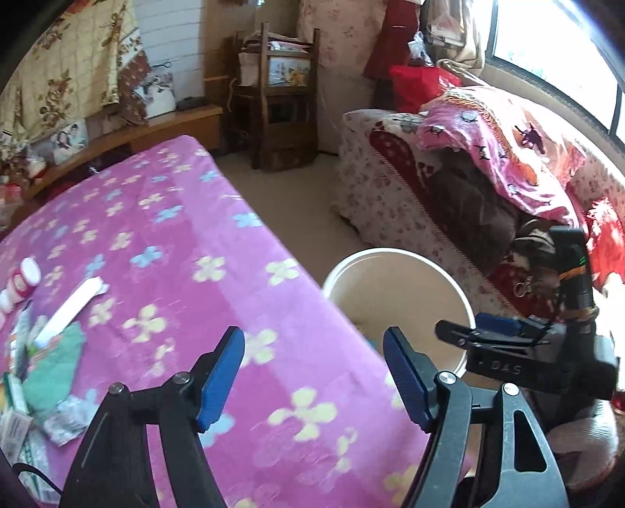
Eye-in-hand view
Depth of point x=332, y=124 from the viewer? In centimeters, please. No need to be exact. about 137 cm
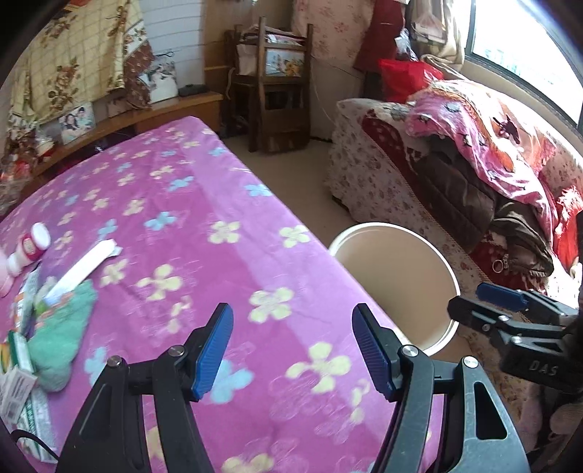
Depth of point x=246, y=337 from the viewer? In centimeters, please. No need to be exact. about 18 cm
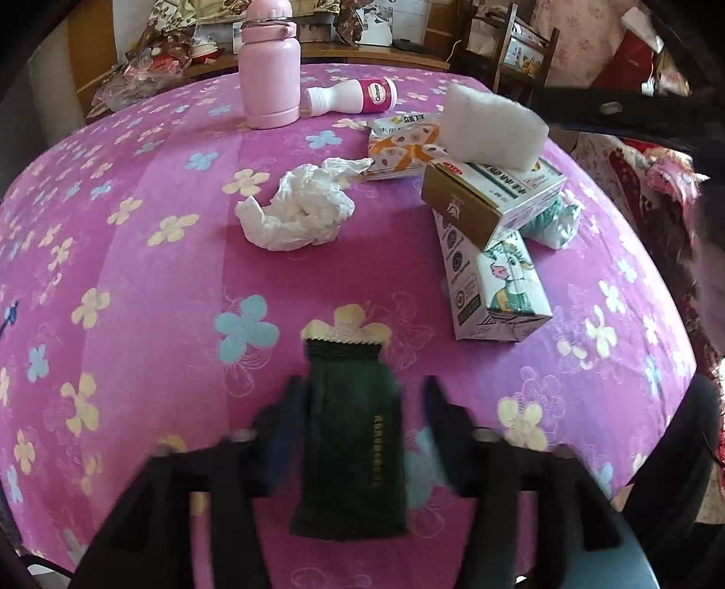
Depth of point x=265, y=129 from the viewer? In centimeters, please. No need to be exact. about 27 cm
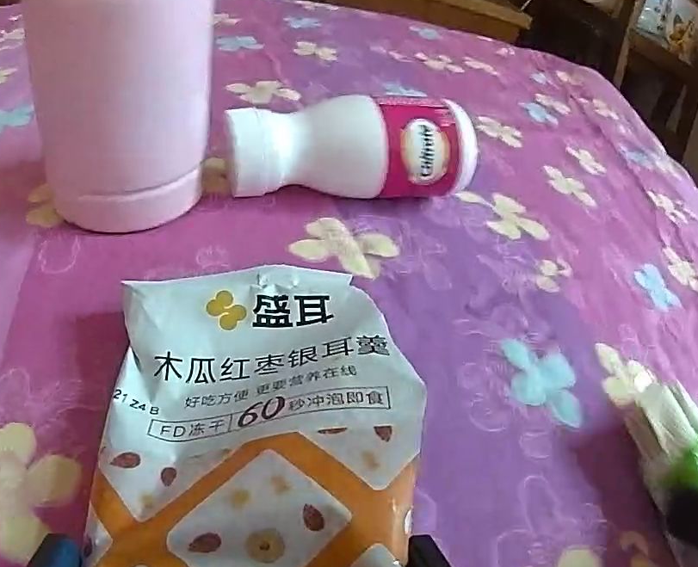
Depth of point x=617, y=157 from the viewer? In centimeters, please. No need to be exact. about 43 cm
